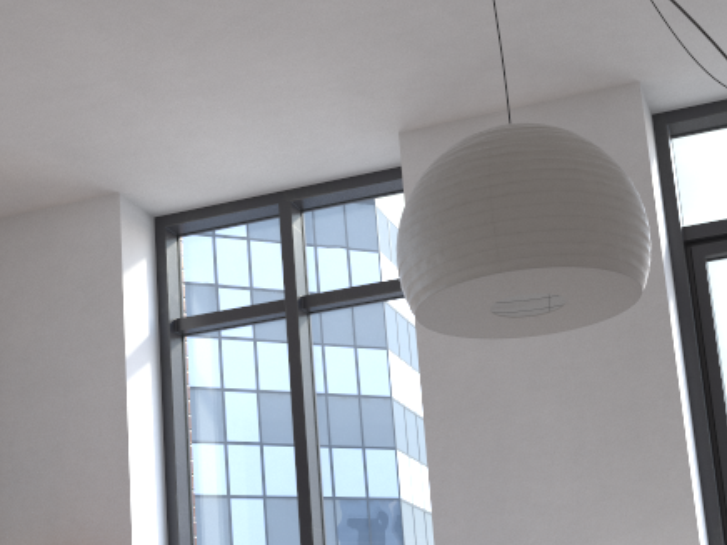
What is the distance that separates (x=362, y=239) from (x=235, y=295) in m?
0.65

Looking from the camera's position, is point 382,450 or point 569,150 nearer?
point 569,150

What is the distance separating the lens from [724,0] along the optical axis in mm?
5400

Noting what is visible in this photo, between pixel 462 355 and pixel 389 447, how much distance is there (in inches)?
27.5

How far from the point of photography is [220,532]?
6473 millimetres

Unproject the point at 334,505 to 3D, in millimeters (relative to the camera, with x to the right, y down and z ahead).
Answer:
(-126, 1010, 6341)

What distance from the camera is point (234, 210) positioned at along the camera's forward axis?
678 cm

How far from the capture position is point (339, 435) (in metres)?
6.43

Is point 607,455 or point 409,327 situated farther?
point 409,327

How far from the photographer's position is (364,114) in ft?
19.8

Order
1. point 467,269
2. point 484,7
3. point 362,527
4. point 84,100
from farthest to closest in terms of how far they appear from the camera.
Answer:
point 362,527 > point 84,100 > point 484,7 > point 467,269

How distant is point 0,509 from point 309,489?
1.35 m

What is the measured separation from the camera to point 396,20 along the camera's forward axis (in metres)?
5.34

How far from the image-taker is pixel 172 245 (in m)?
6.91

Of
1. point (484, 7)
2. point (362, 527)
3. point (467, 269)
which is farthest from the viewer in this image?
point (362, 527)

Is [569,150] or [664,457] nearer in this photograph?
[569,150]

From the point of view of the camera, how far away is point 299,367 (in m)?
6.45

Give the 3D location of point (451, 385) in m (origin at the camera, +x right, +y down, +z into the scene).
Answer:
(0.35, 0.45, 5.84)

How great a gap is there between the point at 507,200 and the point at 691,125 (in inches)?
126

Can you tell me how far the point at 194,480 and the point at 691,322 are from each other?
229 cm

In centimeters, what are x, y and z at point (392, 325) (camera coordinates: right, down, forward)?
(13, 24, 650)

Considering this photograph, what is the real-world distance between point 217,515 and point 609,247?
3604 millimetres

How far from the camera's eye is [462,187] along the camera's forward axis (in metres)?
3.33
